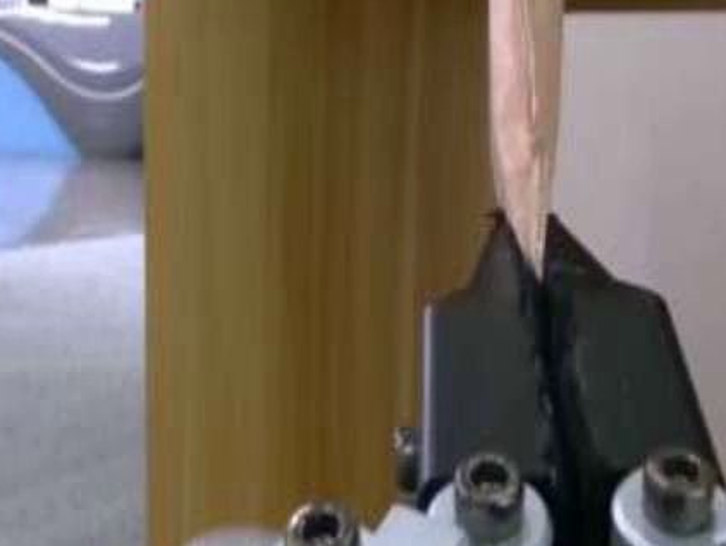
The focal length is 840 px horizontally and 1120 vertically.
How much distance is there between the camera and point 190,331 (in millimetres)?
529

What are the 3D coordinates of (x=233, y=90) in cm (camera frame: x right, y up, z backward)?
(-7.9, 8.6, -53.4)

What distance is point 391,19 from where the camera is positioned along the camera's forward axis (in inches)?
24.69

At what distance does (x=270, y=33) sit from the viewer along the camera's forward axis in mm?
551

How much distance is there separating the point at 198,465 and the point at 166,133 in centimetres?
15.8

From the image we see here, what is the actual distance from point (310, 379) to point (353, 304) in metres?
0.057

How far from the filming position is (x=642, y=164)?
1.010m

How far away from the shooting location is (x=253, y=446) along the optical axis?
572mm

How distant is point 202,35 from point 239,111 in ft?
0.140

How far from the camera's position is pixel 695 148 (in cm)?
95.9

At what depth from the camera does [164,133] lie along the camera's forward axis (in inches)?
19.84

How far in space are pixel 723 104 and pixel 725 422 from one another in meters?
0.285

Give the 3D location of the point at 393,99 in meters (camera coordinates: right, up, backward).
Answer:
(0.025, 0.100, -0.640)

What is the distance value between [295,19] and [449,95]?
0.570 feet

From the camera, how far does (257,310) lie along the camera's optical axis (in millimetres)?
564

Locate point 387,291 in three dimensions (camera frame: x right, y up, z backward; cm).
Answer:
(2.1, -1.1, -65.9)

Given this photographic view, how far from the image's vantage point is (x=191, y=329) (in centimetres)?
52.9

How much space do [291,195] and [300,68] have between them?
0.212 ft
